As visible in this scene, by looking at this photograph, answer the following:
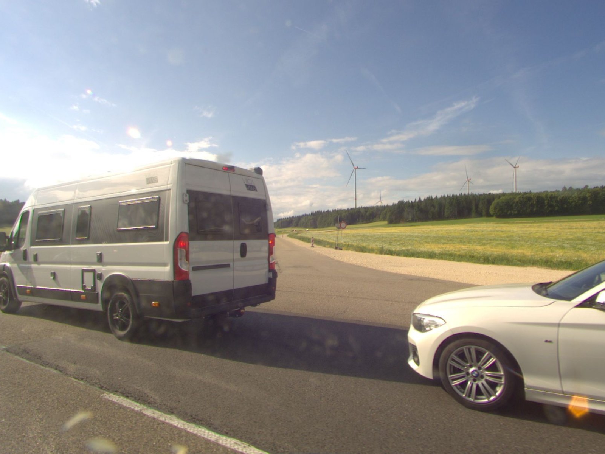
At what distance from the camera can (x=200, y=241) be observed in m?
4.92

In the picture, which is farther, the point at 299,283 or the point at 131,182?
the point at 299,283

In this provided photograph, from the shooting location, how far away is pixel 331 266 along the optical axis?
18.6 metres

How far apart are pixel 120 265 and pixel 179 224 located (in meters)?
1.37

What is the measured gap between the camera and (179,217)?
4.79 meters

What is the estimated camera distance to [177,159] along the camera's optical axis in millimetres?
5010

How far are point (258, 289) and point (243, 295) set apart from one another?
37cm

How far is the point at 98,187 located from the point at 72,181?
90 cm

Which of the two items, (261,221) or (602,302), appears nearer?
(602,302)

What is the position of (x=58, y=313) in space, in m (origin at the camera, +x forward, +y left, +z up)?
(7.39, 4.77, -1.63)

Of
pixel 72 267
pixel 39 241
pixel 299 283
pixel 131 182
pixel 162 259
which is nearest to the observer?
pixel 162 259

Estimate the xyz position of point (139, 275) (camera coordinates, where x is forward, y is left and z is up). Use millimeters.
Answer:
(5203, 2256, -646)

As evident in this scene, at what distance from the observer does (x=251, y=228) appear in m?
6.00

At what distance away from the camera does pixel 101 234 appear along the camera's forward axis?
5.63 meters

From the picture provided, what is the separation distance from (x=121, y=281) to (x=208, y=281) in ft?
4.71

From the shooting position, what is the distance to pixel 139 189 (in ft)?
17.5

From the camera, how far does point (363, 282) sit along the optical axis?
12187 mm

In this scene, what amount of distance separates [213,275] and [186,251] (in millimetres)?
502

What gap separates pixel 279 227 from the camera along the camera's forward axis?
6.37 meters

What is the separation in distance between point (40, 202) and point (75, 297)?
2125mm

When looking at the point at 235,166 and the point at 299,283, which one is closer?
the point at 235,166

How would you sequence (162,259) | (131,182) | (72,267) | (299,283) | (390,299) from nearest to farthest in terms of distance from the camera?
(162,259) → (131,182) → (72,267) → (390,299) → (299,283)

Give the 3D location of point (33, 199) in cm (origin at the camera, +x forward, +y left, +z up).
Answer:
(719, 508, 49)
